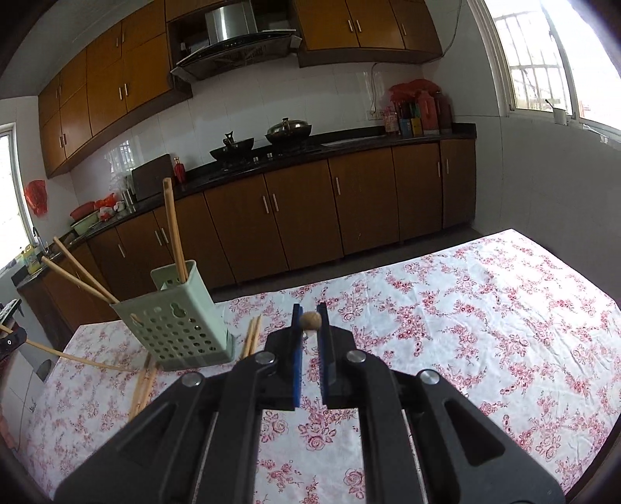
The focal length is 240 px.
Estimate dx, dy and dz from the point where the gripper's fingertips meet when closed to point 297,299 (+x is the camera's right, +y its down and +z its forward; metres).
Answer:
(-0.022, 0.042, 0.270)

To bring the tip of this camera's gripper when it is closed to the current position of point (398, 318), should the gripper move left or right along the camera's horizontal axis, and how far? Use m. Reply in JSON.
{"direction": "right", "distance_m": 0.125}

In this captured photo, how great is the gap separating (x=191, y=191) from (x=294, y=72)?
1.21 metres

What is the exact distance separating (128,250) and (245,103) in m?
1.38

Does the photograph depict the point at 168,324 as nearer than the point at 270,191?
Yes

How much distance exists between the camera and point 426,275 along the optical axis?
15.07 inches

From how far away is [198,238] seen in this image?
1377 mm

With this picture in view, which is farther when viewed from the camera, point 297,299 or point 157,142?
point 157,142

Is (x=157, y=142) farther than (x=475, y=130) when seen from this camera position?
Yes

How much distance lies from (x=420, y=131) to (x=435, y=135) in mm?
240

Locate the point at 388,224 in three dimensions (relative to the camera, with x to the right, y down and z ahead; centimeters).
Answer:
(52.1, -19.0, 151.1)

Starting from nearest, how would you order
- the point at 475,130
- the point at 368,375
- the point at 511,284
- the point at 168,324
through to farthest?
the point at 368,375 < the point at 168,324 < the point at 511,284 < the point at 475,130

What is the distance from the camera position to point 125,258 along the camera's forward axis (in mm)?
1339

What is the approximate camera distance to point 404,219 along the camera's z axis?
59.36 inches

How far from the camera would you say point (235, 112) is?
154.0 centimetres

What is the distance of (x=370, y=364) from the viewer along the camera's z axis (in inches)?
2.87

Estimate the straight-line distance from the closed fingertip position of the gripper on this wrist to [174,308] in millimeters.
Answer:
196

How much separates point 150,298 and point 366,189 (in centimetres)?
134.4

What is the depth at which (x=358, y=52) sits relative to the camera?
1.21 meters

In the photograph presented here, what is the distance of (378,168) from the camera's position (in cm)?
133.0

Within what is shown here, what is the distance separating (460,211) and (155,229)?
2156 mm

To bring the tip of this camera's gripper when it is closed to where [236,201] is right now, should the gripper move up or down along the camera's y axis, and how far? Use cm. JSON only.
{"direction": "up", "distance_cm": 33.7}

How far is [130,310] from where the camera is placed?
0.23m

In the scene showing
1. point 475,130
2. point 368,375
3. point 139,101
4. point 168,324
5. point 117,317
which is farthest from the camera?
point 117,317

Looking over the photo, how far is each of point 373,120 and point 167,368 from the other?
2.04m

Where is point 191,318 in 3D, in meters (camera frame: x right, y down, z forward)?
(-0.141, 0.079, 0.254)

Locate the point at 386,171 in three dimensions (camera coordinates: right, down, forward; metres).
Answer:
(0.472, -0.498, 1.346)
